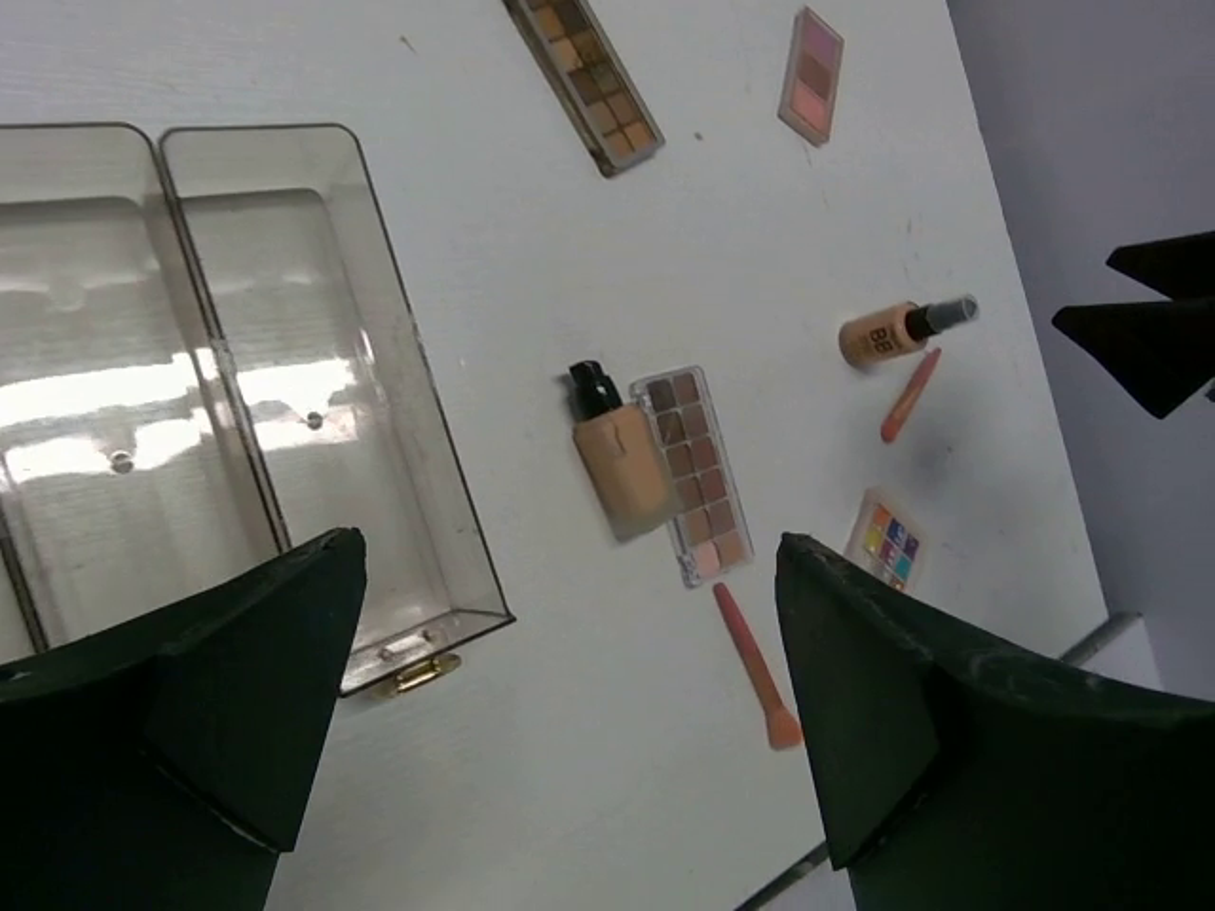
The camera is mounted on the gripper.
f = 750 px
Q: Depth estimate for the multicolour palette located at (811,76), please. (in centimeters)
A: Estimated at 58.1 centimeters.
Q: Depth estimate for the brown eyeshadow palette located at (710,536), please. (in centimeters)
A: Estimated at 46.6 centimeters.
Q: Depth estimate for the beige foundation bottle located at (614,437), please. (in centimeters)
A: Estimated at 40.5 centimeters.
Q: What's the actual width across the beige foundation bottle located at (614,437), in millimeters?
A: Probably around 40 millimeters.
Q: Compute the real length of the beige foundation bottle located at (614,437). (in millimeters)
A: It comes to about 100 millimeters.
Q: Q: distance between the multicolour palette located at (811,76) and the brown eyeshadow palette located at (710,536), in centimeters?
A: 38.0 centimeters or so.
